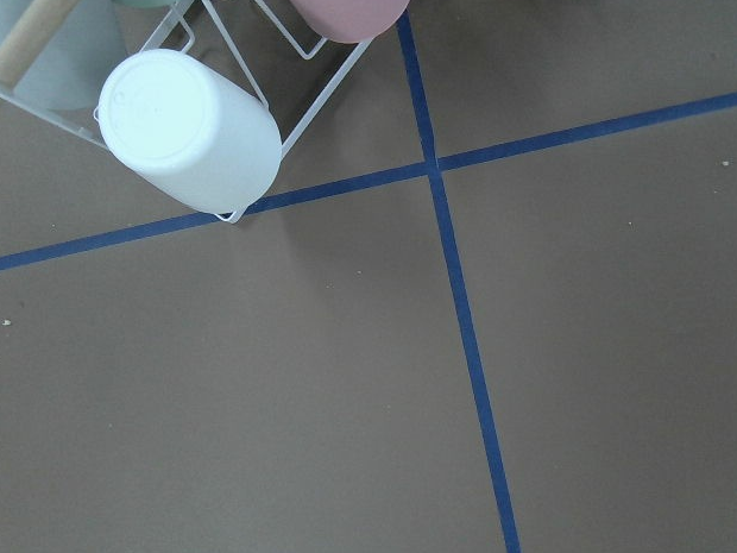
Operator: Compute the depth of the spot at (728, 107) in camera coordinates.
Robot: 38.4 cm
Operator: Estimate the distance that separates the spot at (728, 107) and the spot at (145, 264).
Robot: 43.7 cm
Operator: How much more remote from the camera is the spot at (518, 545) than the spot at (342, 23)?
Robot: 5.9 cm
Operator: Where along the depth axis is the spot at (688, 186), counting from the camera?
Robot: 38.6 cm
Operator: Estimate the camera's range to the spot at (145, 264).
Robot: 42.4 cm
